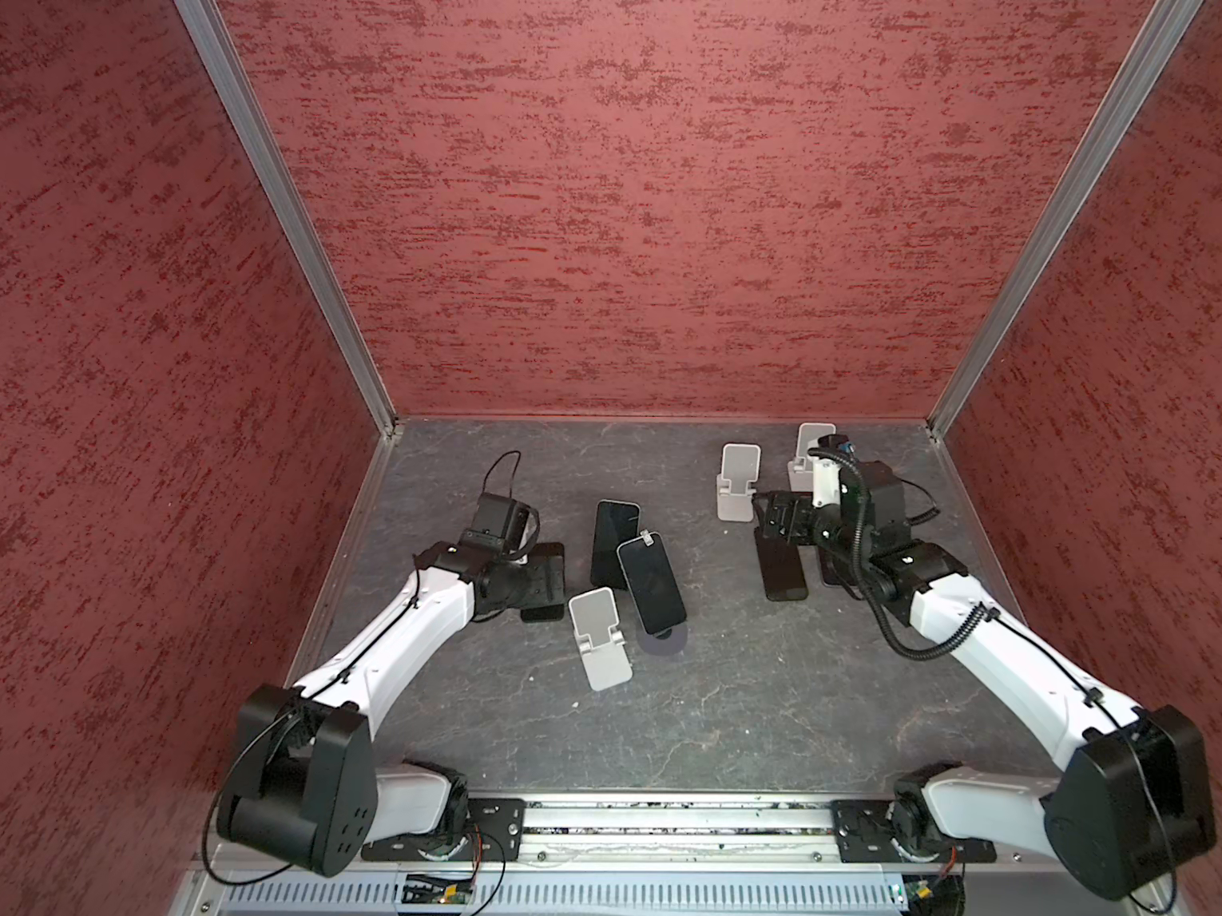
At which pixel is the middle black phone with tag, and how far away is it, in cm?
(781, 566), 101.4 cm
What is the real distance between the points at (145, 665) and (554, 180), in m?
0.82
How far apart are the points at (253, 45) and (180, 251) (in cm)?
29.7
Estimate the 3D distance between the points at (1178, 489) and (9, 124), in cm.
129.7
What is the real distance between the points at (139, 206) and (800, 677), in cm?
104.4
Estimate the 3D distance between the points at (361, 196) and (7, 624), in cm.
69.6
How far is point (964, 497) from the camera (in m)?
1.18
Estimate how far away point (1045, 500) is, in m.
0.95
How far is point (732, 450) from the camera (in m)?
1.04
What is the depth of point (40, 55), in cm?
54.0
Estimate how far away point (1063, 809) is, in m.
0.44
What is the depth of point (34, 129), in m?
0.54
